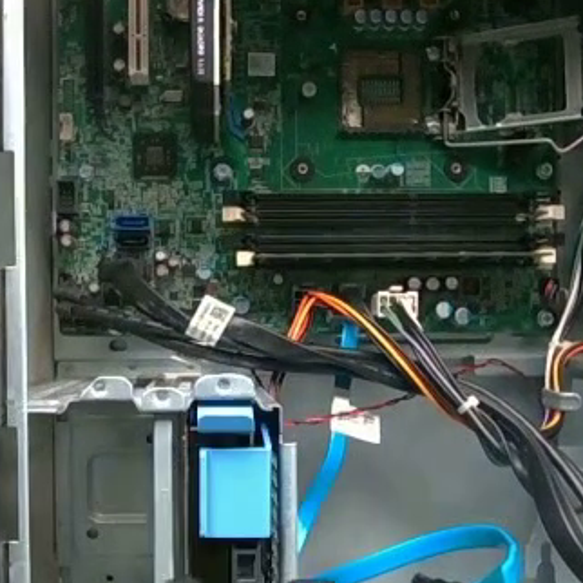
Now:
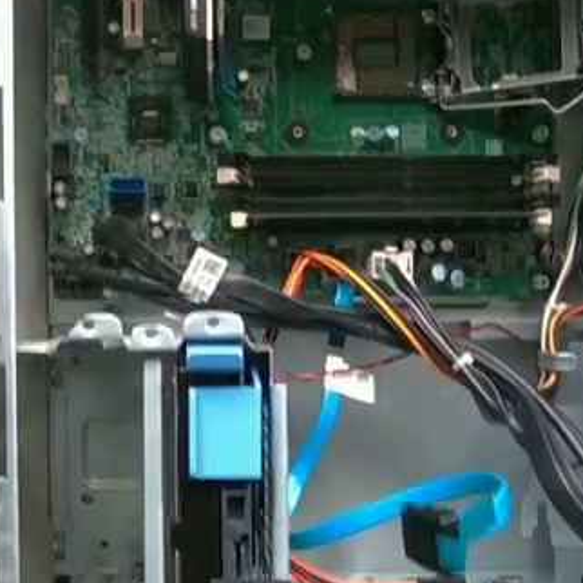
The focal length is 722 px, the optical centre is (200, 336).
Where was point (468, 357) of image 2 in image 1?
[473, 400]
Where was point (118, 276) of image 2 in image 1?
[124, 318]
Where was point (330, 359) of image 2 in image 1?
[336, 401]
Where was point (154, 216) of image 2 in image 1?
[160, 254]
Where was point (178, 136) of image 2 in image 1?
[183, 173]
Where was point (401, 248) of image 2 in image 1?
[406, 287]
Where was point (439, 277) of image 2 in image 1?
[443, 314]
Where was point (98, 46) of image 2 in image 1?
[103, 82]
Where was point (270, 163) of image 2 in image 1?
[275, 201]
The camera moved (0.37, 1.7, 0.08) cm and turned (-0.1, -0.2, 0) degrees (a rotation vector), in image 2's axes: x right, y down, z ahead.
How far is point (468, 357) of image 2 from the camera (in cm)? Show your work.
In image 1: (473, 400)
Lens distortion: small
With the camera's turn undone = (473, 400) rotated by (0.1, 0.2, 0) degrees = (476, 399)
Parallax in y = 399 - 357 = 42 px
Pixels from centre = 399 - 336 = 63 px
Depth = (focal length × move down - pixels from centre × move ahead) / parallax = (722 × 1.7 - 63 × 0.08) / 42 = (1227.4 - 5.04) / 42 = 1222.36 / 42 = 29.1 cm
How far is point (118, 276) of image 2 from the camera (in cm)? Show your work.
In image 1: (124, 318)
Lens distortion: small
With the camera's turn undone = (124, 318) rotated by (0.1, 0.2, 0) degrees = (127, 317)
Parallax in y = 317 - 276 = 41 px
Pixels from centre = 317 - 336 = -19 px
Depth = (focal length × move down - pixels from centre × move ahead) / parallax = (722 × 1.7 - (-19) × 0.08) / 41 = (1227.4 - (-1.52)) / 41 = 1228.92 / 41 = 30.0 cm
